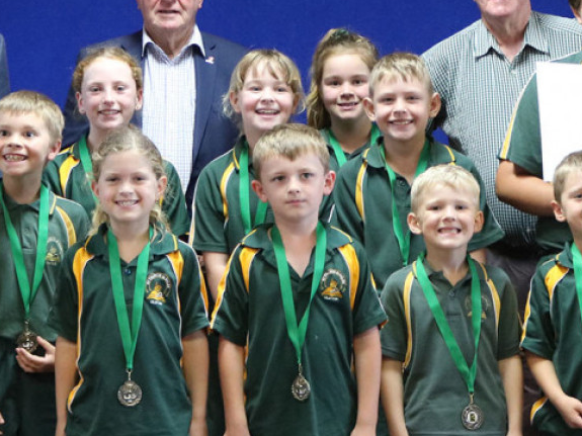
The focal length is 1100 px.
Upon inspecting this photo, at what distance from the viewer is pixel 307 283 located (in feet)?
11.2

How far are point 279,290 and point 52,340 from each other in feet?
2.72

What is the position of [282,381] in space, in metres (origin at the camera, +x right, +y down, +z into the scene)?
(-0.03, 0.50, 3.40)

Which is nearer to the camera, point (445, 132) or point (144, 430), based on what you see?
point (144, 430)

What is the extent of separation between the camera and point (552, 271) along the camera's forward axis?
3.65 meters

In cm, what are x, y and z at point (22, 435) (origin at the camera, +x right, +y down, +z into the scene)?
(-91, 74, 369)

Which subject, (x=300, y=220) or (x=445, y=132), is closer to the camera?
(x=300, y=220)

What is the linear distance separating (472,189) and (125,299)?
1173mm

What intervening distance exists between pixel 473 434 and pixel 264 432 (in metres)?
0.66

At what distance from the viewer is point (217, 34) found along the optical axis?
5.37 m

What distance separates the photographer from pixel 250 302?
344 centimetres

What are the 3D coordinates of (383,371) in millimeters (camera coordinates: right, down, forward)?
(295, 495, 3586)

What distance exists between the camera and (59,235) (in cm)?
371

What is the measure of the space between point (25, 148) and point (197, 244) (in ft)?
2.24

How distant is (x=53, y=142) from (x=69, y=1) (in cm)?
170

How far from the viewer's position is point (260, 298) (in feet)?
11.2

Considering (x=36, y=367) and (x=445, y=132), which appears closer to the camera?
(x=36, y=367)

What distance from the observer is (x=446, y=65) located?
4397 millimetres

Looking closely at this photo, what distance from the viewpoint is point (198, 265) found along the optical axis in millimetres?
3534

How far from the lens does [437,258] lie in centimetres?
363

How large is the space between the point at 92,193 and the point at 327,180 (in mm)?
945
